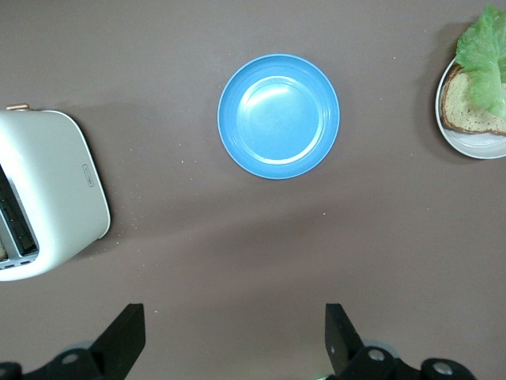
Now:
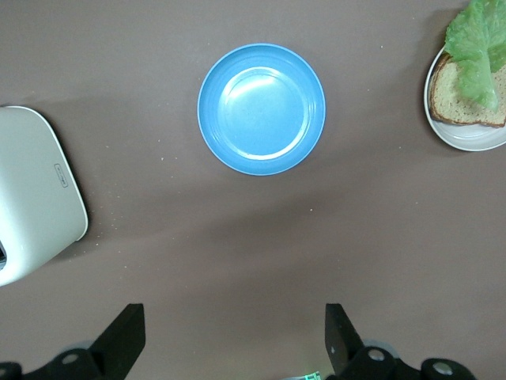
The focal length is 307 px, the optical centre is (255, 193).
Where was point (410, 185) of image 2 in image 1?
[422, 192]
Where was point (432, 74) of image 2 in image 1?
[444, 83]
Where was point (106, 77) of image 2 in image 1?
[132, 85]
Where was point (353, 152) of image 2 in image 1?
[366, 158]
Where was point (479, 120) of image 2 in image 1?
[490, 129]
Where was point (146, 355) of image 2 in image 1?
[160, 353]
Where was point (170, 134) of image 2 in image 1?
[190, 139]
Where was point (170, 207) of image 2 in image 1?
[188, 208]
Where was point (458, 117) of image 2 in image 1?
[469, 126]
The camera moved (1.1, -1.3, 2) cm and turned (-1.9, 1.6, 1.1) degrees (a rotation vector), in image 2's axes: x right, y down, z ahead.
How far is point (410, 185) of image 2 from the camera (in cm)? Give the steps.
In image 1: (422, 192)
Lens distortion: small
With the camera's turn undone = (422, 192) rotated by (1.9, -1.6, -1.1) degrees = (411, 179)
Shift in y = 179 − 185 = -6 px, too small to triangulate
Estimated depth ≈ 54.0 cm
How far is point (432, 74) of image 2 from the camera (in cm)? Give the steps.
In image 1: (444, 83)
Lens distortion: small
With the camera's turn undone = (444, 83) rotated by (1.9, -1.6, -1.1) degrees = (432, 70)
Shift in y = 70 − 74 = -4 px, too small to triangulate
Estimated depth ≈ 48.5 cm
